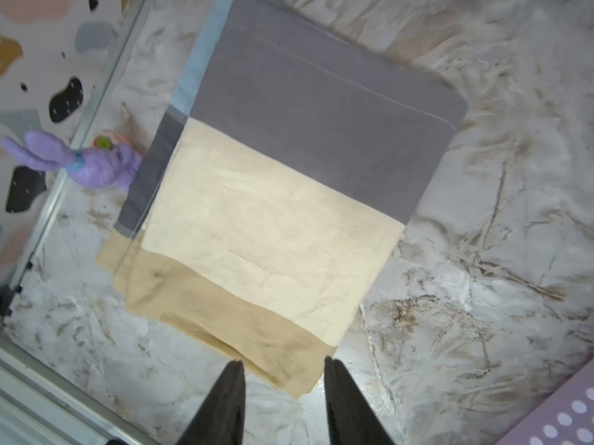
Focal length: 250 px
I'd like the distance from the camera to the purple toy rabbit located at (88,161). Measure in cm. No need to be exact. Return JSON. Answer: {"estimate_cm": 18}
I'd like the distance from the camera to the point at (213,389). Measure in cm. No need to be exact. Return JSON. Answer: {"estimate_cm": 8}
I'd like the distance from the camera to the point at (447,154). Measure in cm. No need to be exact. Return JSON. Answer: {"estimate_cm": 22}
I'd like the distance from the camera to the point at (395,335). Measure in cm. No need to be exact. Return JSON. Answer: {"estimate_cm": 23}
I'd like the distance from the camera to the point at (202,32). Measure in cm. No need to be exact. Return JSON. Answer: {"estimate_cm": 22}
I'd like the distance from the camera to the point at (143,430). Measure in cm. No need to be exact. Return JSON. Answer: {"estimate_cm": 25}
